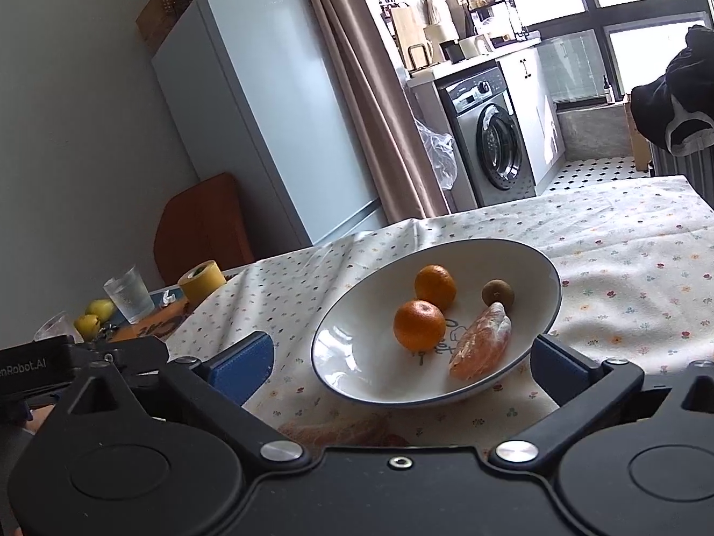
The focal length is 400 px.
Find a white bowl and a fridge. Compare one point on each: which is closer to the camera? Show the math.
White bowl: at (357, 356), depth ~ 32.8 cm
Fridge: at (243, 67), depth ~ 98.1 cm
Comparison: 32.8 < 98.1
Answer: white bowl
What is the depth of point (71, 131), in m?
1.00
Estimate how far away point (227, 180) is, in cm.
117.7
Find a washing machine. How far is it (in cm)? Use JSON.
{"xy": [479, 111], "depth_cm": 178.7}
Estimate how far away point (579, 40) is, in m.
2.31
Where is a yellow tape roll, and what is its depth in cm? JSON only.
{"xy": [205, 279], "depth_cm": 61.1}
